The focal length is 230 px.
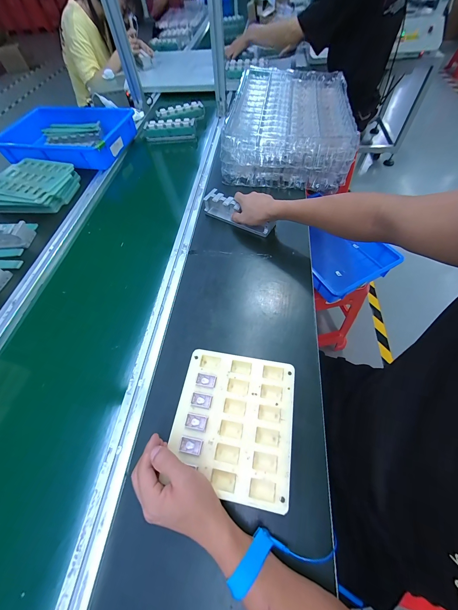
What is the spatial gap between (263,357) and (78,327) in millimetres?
888

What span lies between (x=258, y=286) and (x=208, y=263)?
13.4 cm

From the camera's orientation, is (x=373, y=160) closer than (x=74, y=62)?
No

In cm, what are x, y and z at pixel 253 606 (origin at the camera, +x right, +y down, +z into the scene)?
(2.6, 31.9, 24.8)

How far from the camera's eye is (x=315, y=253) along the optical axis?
33.08 inches

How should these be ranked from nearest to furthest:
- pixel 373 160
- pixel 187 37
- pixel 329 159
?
pixel 329 159 < pixel 187 37 < pixel 373 160

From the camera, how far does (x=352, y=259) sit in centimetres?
83.7

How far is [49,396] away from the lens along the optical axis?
0.875 m

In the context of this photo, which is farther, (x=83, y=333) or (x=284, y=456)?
(x=83, y=333)

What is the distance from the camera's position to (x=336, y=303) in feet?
2.757

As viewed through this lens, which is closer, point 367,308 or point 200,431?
point 200,431

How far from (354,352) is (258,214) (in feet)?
3.176

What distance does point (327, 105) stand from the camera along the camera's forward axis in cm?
77.0

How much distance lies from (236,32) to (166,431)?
280.1 cm

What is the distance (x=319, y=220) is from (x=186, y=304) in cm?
31.7

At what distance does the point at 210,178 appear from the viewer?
722mm

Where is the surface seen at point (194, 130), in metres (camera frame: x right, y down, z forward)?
(-0.131, -0.671, 0.901)

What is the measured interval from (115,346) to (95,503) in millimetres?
830

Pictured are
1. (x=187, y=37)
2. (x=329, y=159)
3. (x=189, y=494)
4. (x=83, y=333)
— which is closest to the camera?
(x=189, y=494)

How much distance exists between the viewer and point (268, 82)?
818mm

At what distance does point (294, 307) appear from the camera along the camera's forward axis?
488mm

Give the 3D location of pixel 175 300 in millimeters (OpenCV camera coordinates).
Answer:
(-115, -10, 506)

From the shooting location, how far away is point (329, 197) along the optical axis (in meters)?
0.432
